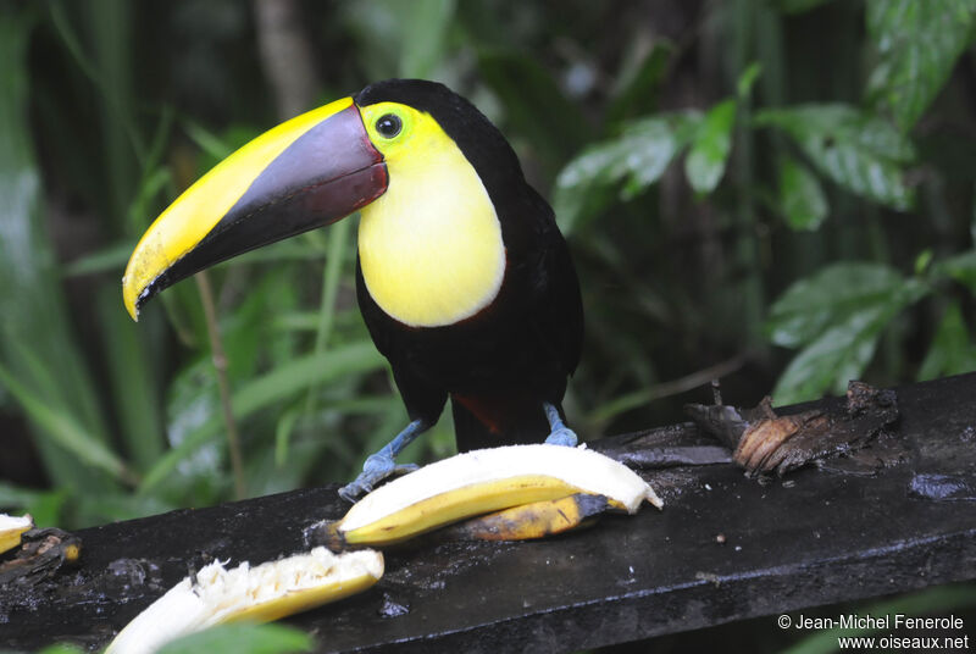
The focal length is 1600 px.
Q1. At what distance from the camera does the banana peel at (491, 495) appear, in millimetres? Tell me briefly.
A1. Roughly 859 millimetres from the viewpoint.

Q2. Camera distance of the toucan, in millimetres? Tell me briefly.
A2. Estimated at 890 millimetres.

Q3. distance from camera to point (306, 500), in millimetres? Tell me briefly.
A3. About 955 millimetres.

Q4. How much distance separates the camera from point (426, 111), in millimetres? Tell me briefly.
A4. 896 millimetres.

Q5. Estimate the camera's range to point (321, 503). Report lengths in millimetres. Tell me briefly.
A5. Estimated at 950 millimetres.

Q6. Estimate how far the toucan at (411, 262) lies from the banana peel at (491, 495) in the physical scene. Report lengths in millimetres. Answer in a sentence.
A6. I'd say 137 millimetres.

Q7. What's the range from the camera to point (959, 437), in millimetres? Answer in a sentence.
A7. It's roughly 899 millimetres from the lens.

